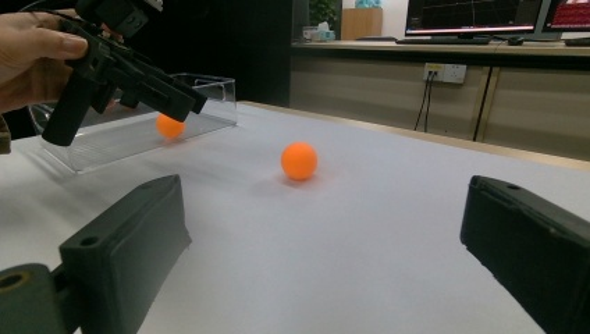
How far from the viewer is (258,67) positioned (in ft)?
4.036

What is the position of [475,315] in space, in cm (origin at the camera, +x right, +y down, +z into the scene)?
(10.4, 8.5, 17.2)

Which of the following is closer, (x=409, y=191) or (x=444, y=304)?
(x=444, y=304)

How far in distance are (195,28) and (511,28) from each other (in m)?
1.454

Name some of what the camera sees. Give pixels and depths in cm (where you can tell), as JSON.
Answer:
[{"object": "tray ball", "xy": [170, 125]}, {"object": "free ball", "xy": [299, 162], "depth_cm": 31.2}]

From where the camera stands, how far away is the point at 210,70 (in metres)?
1.063

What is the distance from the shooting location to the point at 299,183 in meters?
0.326

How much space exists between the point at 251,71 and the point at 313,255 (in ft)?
3.617

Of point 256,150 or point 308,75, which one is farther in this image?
point 308,75

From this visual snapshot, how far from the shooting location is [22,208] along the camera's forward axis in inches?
11.35

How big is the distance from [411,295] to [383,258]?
35mm

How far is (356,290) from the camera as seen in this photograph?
0.191 m

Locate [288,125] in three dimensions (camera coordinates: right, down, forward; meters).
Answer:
(-0.010, -0.069, 0.514)

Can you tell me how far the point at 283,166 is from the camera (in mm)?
322

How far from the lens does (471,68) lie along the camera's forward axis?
1321mm

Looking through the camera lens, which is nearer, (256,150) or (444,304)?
(444,304)

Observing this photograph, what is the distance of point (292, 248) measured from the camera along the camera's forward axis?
0.229 meters

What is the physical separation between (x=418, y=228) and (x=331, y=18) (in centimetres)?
247.0
